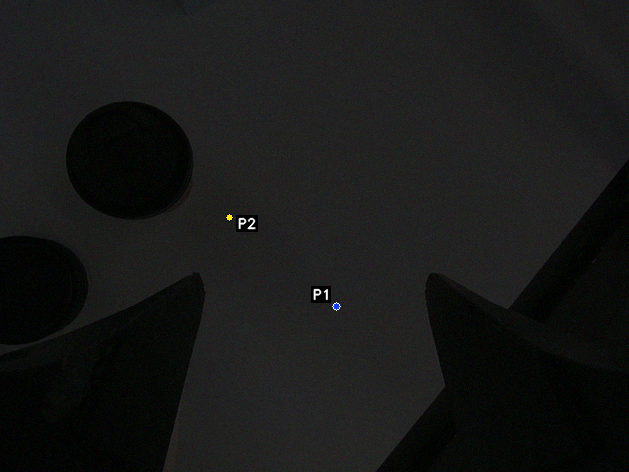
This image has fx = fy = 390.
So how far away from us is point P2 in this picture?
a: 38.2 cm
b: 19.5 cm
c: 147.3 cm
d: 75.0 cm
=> a
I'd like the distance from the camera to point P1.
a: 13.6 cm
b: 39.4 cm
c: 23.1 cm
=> b
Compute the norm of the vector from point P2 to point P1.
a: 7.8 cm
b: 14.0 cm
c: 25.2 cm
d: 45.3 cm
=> b
